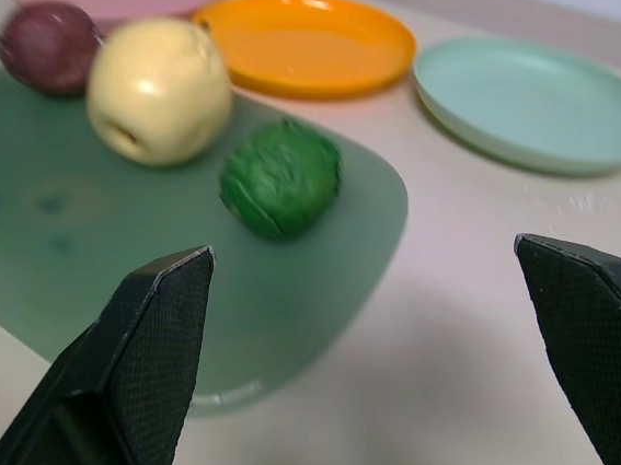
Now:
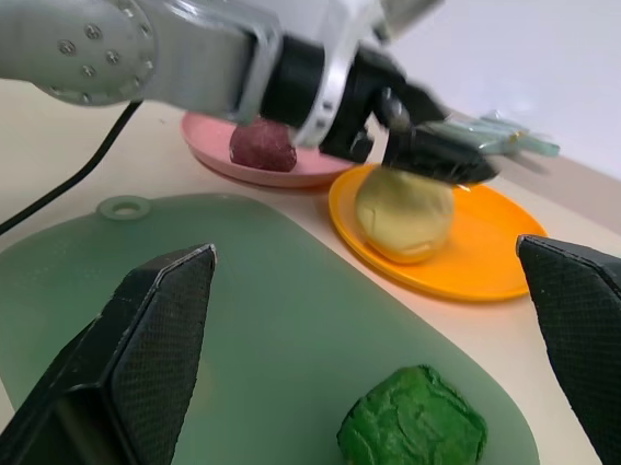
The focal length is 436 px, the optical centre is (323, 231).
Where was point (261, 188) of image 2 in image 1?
hidden
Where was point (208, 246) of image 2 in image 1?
on the gripper
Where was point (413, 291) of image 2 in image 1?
[288, 97]
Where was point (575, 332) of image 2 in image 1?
on the gripper
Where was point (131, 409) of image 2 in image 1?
on the gripper
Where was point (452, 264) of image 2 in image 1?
[323, 70]
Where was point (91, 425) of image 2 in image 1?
on the gripper
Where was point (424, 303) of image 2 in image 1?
[299, 104]
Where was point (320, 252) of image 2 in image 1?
hidden
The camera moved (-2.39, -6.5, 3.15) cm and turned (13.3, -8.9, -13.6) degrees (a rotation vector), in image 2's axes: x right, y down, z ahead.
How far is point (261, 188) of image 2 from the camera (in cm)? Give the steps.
Match in image 1: hidden, so can't triangulate
Depth ≈ 39.9 cm
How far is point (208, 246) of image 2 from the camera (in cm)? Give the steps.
Match in image 1: it moves with the camera, so can't triangulate
Depth ≈ 9.6 cm
